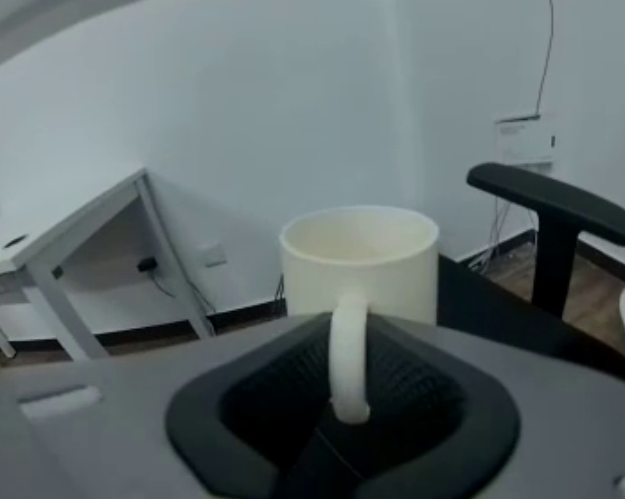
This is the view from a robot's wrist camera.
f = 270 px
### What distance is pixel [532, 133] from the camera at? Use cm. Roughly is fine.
76 centimetres.

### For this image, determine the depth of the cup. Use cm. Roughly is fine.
14 centimetres.

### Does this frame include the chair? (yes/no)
Yes.

